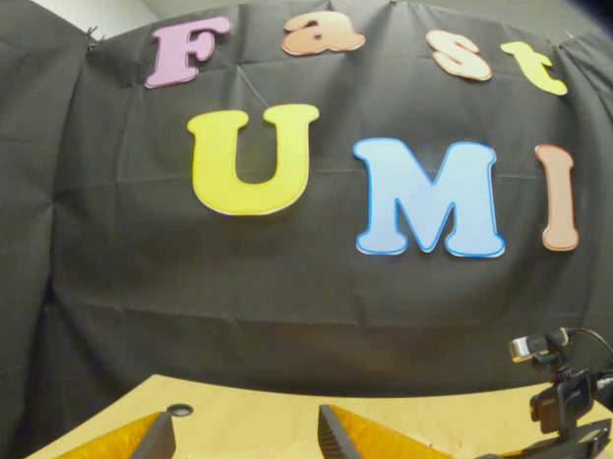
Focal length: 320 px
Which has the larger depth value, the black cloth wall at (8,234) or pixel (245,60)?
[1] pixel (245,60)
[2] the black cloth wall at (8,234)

1

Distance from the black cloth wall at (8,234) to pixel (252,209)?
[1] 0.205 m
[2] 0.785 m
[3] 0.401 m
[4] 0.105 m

2

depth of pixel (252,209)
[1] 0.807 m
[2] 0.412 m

1

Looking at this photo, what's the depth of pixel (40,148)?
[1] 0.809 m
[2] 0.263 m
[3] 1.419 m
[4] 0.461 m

1

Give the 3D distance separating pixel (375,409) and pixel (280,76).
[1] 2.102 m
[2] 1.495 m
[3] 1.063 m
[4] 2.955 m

3

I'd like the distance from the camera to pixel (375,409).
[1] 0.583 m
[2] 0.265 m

1

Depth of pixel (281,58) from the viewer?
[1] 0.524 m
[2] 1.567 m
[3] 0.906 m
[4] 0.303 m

3

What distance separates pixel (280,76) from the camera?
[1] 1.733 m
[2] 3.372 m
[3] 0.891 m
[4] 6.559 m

3

